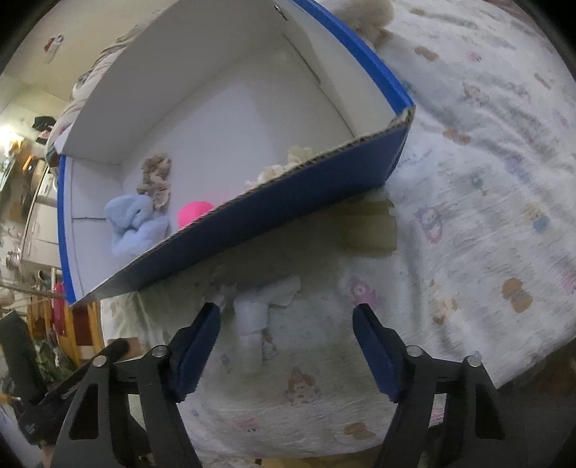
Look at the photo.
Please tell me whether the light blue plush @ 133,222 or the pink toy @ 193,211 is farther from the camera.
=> The light blue plush
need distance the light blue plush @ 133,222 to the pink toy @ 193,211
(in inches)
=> Around 3.7 inches
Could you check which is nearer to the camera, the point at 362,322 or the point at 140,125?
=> The point at 362,322
